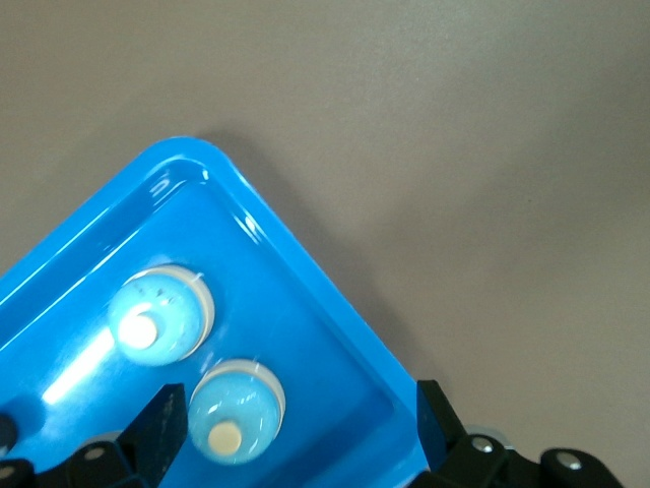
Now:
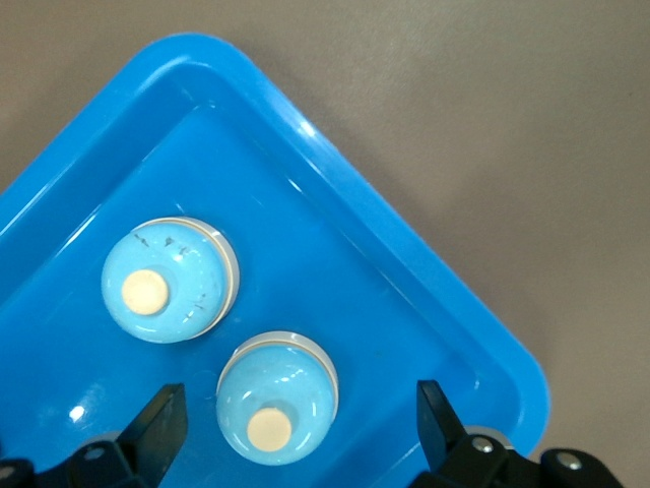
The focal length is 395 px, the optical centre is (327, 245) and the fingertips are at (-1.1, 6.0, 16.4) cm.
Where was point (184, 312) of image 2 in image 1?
[168, 346]
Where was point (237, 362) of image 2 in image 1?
[207, 382]
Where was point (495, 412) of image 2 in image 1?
[399, 440]
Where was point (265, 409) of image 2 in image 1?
[223, 423]
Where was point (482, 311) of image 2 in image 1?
[392, 364]
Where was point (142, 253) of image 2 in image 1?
[139, 301]
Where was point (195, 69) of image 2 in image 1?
[187, 163]
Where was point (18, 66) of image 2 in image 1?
[50, 138]
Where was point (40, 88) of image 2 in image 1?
[66, 157]
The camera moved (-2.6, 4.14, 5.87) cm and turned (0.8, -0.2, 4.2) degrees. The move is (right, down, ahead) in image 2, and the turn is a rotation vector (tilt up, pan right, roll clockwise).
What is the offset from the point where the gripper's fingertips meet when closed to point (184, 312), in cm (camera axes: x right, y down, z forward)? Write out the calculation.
Match in image 1: (168, 346)
Lens distortion: small
Without the rotation = (168, 346) rotated by (-0.8, 0.2, -4.2) degrees = (177, 363)
Shift in y = 363 - 312 = 51 px
Pixels from centre = 363 - 245 = 118 px
Depth = (focal length · move down - pixels from centre · move ahead) / shift = (395 · 4.14 - 118 · 5.87) / 51 = (1635.3 - 692.66) / 51 = 942.64 / 51 = 18.5 cm
Right of the camera = (x - centre x) · depth / focal length = (184 - 327) · 18.5 / 395 = -6.7 cm
Down from the camera = (y - centre y) · depth / focal length = (312 - 245) · 18.5 / 395 = 3.1 cm
Offset = (right, down, depth) - fingertips = (-6.7, 3.1, 18.5) - (-1.1, 6.0, 16.4) = (-5.6, -2.9, 2.1) cm
Between the fingers? no
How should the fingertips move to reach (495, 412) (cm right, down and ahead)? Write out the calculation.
Match in image 1: (399, 440)
Lens distortion: small
Without the rotation = (399, 440) rotated by (-0.8, 0.2, -4.2) degrees = (415, 441)
Shift in x = 415 - 495 = -80 px
Pixels from centre = 415 - 327 = 88 px
Depth = (focal length · move right - pixels from centre · move ahead) / shift = (395 · (-2.6) - 88 · 5.87) / (-80) = (-1027 - 516.56) / (-80) = -1543.56 / (-80) = 19.3 cm
Right of the camera = (x - centre x) · depth / focal length = (495 - 327) · 19.3 / 395 = 8.2 cm
Down from the camera = (y - centre y) · depth / focal length = (412 - 245) · 19.3 / 395 = 8.2 cm
Offset = (right, down, depth) - fingertips = (8.2, 8.2, 19.3) - (-1.1, 6.0, 16.4) = (9.3, 2.2, 2.9) cm
Between the fingers? no
